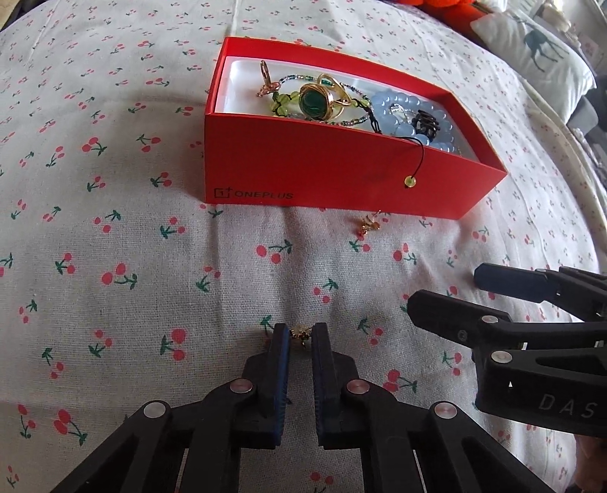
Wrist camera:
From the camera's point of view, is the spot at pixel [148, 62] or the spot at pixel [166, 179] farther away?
The spot at pixel [148, 62]
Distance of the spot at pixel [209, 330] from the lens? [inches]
4.4 inches
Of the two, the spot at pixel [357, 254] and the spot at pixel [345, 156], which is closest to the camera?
The spot at pixel [345, 156]
